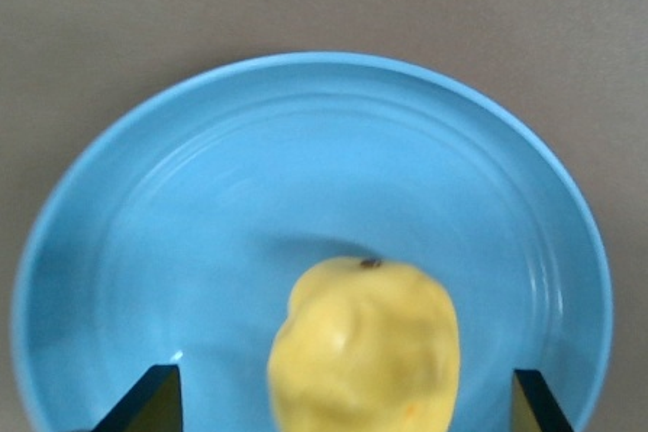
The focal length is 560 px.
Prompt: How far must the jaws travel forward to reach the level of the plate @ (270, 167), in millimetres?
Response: 30 millimetres

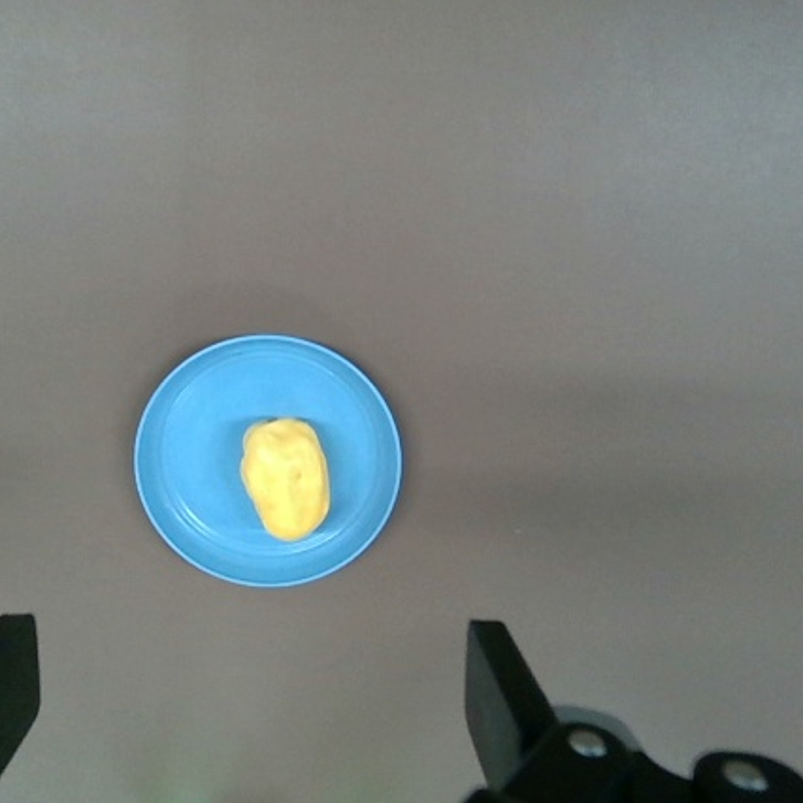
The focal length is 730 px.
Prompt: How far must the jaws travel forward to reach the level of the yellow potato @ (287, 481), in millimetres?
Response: 341 millimetres

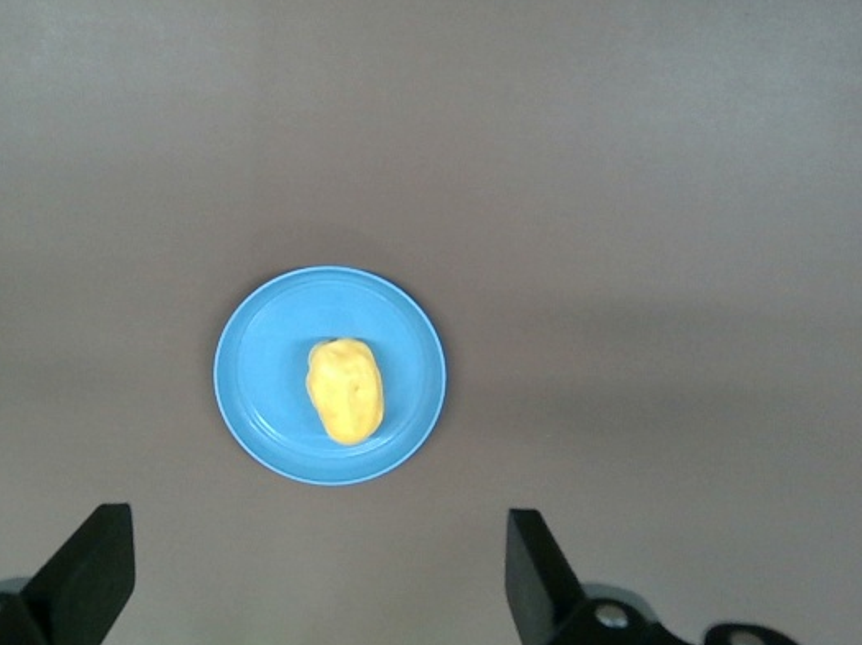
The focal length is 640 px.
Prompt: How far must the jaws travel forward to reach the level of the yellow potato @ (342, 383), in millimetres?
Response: 342 millimetres

